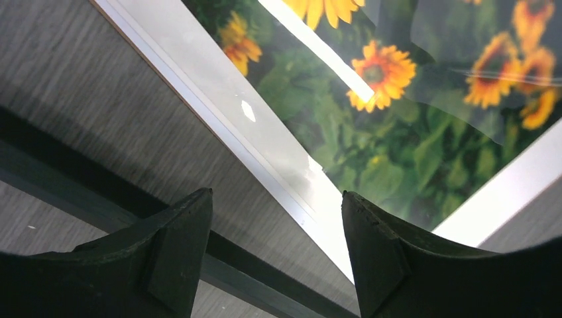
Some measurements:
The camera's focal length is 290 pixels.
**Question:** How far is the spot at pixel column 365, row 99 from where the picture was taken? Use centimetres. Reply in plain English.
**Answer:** From the viewpoint of this photo, the spot at pixel column 365, row 99 is 17.1 centimetres away.

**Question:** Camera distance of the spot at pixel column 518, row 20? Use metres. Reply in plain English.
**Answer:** Relative to the camera, the spot at pixel column 518, row 20 sits at a depth of 0.180 metres.

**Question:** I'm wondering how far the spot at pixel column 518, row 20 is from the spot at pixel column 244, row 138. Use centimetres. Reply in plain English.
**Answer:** The distance of the spot at pixel column 244, row 138 from the spot at pixel column 518, row 20 is about 18.9 centimetres.

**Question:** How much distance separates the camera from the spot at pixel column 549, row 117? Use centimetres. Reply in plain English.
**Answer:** The spot at pixel column 549, row 117 appears at a camera distance of 21.5 centimetres.

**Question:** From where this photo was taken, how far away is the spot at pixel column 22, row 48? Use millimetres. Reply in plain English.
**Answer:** The distance between the lens and the spot at pixel column 22, row 48 is 123 millimetres.

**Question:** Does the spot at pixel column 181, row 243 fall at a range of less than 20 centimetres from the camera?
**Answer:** Yes.

